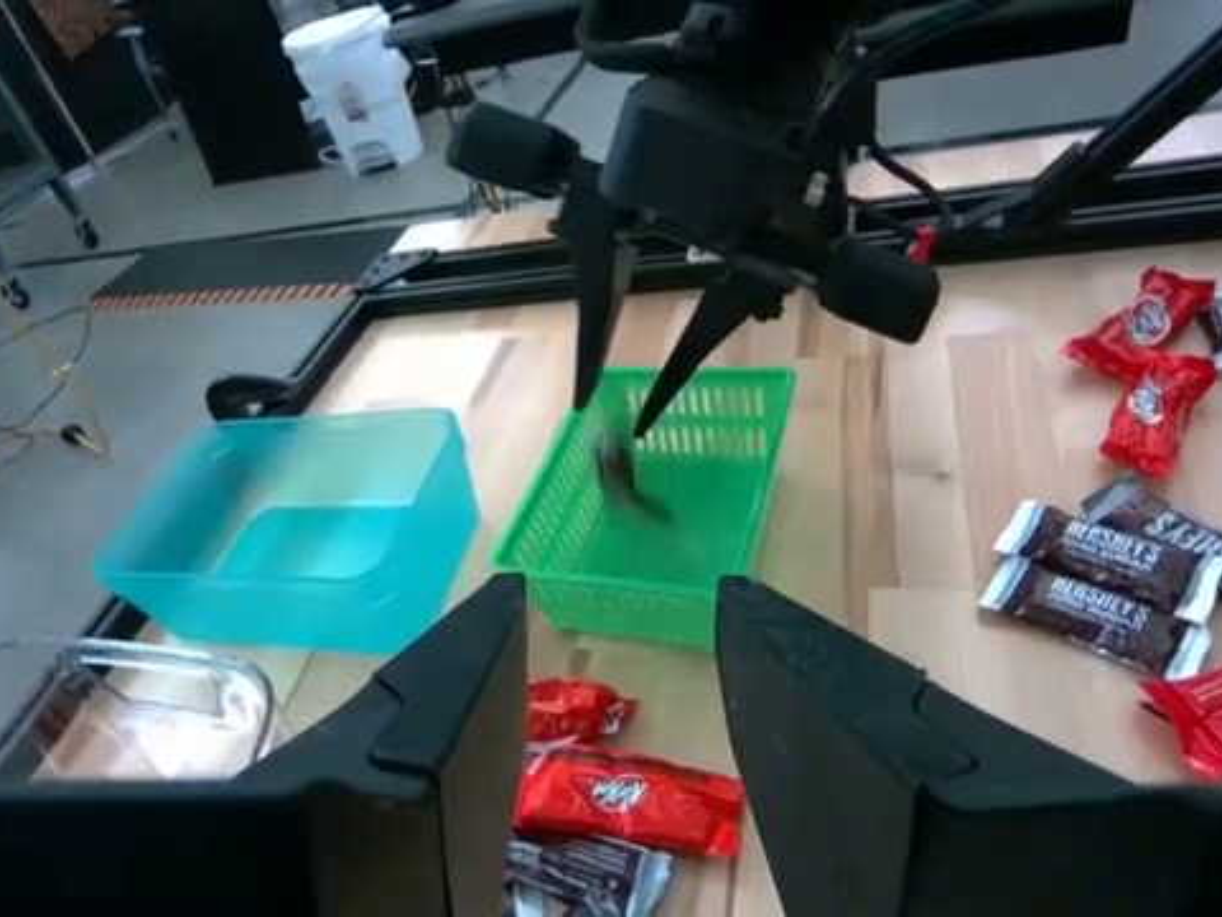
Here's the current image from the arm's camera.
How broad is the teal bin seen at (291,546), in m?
0.196 m wide.
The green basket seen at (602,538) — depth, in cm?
43.9 cm.
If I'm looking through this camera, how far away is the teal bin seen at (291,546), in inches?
19.9 in, roughly.
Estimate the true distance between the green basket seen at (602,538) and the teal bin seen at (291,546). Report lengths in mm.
The distance is about 198 mm.
